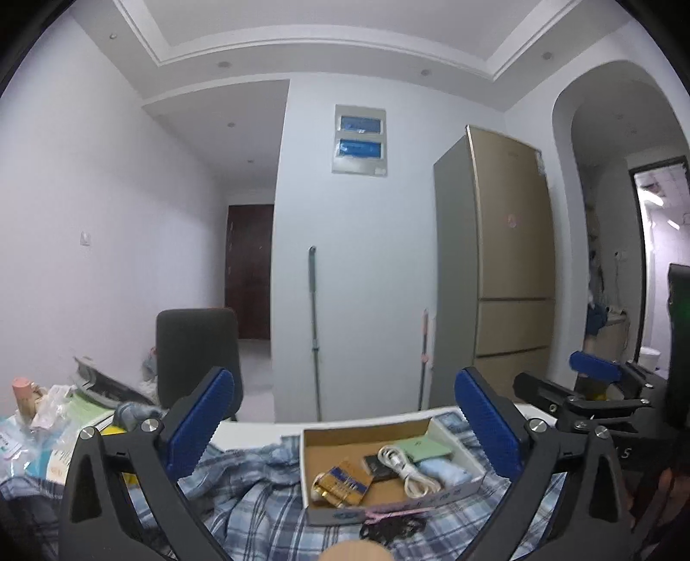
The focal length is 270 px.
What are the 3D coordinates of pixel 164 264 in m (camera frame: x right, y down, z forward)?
(-1.771, -0.266, 2.176)

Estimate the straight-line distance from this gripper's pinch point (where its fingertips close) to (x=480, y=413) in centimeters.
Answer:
7.1

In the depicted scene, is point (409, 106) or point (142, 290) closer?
point (409, 106)

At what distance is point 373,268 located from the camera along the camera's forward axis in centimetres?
147.7

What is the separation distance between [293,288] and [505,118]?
2.141 m

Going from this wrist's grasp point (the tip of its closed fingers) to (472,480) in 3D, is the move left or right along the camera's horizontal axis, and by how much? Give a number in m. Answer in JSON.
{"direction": "right", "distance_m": 0.169}

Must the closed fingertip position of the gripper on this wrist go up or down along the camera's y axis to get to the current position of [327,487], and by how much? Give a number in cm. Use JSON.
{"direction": "down", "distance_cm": 19.6}

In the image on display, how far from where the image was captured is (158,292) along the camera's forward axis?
2.071 metres

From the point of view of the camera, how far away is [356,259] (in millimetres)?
1466

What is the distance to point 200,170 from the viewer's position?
270.5 cm

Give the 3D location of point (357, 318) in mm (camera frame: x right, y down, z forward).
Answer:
(71, 150, 1477)

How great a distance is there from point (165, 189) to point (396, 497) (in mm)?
2809

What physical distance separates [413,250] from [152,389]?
2210 mm

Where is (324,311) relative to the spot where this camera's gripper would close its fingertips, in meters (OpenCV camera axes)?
(-0.107, 0.078, 1.327)

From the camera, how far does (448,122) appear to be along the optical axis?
149.0cm

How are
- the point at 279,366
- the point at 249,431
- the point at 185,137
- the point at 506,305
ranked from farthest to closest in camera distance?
the point at 185,137 → the point at 279,366 → the point at 506,305 → the point at 249,431

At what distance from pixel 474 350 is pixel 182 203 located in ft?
9.757

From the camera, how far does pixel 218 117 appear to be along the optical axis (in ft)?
5.877

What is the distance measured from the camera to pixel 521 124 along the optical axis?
137.3cm

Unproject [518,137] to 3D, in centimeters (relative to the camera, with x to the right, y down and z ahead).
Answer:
(133.0, -117.8, 145.1)

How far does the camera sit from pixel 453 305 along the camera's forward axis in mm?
1288

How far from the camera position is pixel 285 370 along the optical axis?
4.730ft

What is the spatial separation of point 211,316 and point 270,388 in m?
1.730

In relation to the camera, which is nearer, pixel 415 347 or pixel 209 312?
pixel 209 312

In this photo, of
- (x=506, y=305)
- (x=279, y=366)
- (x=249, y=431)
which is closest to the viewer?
(x=249, y=431)

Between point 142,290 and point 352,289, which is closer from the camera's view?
point 352,289

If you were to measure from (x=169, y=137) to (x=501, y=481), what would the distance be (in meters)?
3.075
